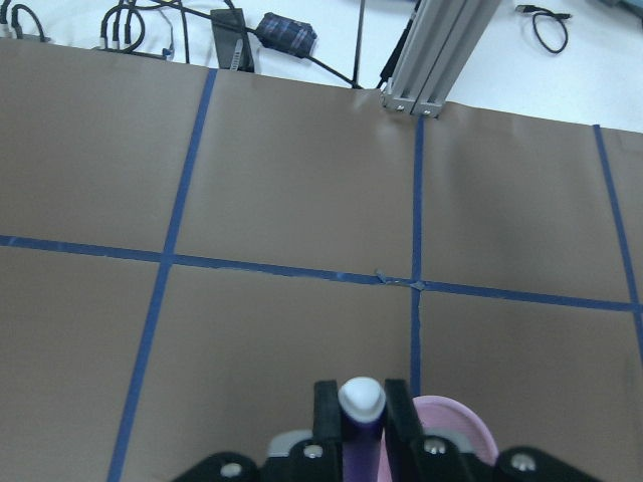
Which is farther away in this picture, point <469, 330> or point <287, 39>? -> For point <469, 330> versus point <287, 39>, the deeper object is point <287, 39>.
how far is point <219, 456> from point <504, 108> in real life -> The straight-line distance between point <504, 108> and point <219, 456> is 26.6 inches.
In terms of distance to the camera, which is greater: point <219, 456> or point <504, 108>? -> For point <219, 456> versus point <504, 108>, the deeper object is point <504, 108>.
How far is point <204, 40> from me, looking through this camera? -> The range from the camera to point <204, 40> is 24.0 inches.
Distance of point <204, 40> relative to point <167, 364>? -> From point <167, 364> to point <204, 40> it is 16.6 inches.
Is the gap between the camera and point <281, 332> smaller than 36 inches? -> yes
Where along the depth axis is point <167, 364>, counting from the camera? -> Along the camera's viewing axis, point <167, 364> is 16.0 inches out.
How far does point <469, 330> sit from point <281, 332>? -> A string stretched from point <281, 332> to point <469, 330> would measure 7.3 inches.
